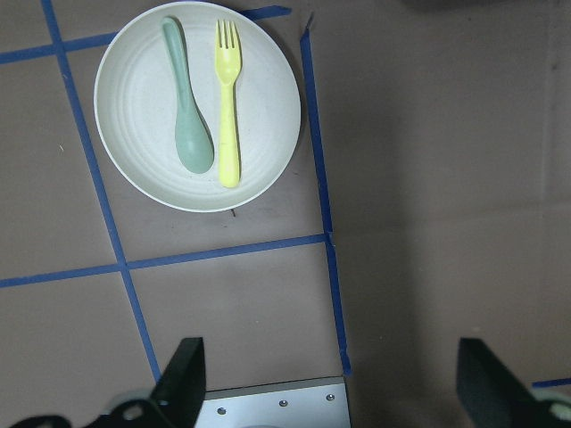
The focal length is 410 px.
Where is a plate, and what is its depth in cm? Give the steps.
Position in the image: (136, 91)
Endpoints: (95, 107), (300, 107)
Span in the image = 300 − 95 = 205 px
Real span ≈ 20.0 cm
Distance = focal length × real span / span in the image = 410 × 20.0 / 205 = 40.0 cm
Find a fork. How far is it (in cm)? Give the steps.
Position in the image: (228, 55)
Endpoints: (228, 21), (228, 187)
Span in the image = 187 − 21 = 166 px
Real span ≈ 16.1 cm
Distance = focal length × real span / span in the image = 410 × 16.1 / 166 = 39.8 cm
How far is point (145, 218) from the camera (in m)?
0.457
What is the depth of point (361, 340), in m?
0.509
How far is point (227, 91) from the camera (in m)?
0.409
